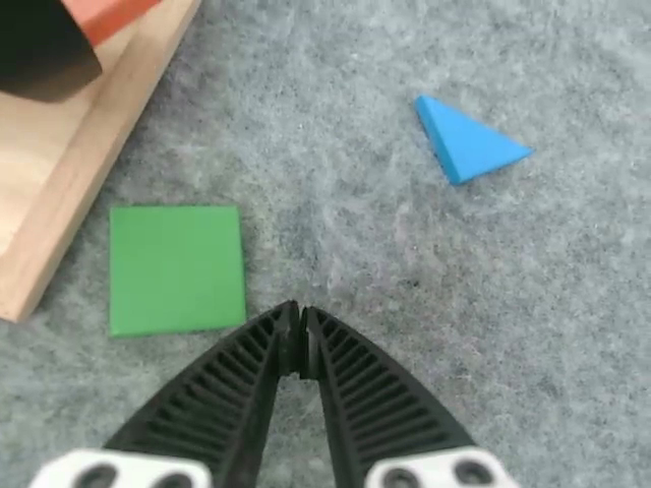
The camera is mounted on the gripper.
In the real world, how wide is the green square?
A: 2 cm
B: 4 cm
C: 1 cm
B
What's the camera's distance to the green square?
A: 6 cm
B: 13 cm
B
